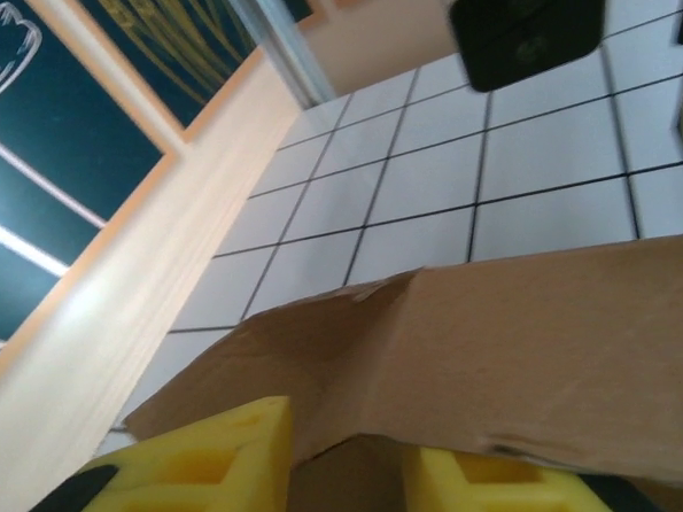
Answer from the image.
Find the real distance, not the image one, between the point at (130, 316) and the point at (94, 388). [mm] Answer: 69 mm
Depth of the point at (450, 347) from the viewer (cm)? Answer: 8.9 cm
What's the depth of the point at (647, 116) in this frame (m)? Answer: 0.321 m
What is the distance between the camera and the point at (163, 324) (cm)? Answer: 44.5 cm
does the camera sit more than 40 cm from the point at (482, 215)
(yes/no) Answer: no
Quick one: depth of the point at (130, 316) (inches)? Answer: 16.4 in
